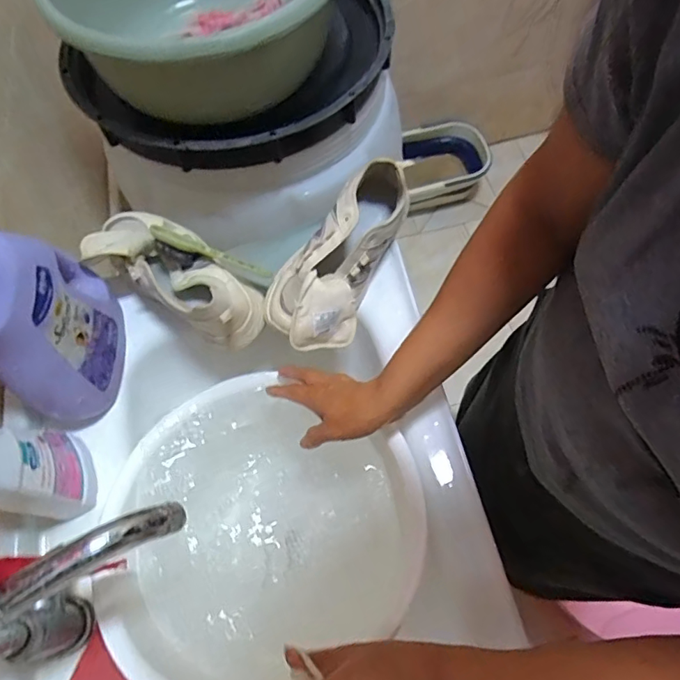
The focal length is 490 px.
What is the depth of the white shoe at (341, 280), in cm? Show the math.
Edges: (378, 159), (295, 349)
True span across the view ≈ 24.6 cm
Span in the image = √((378 − 295)² + (349 − 159)²) = 207 px
Distance from the camera = focal length × true span / span in the image = 490 × 24.6 / 207 = 58.2 cm
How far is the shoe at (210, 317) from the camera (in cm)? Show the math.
Edges: (88, 234), (257, 336)
True span across the view ≈ 24.1 cm
Span in the image = √((257 − 88)² + (336 − 234)²) = 197 px
Distance from the camera = focal length × true span / span in the image = 490 × 24.1 / 197 = 59.9 cm
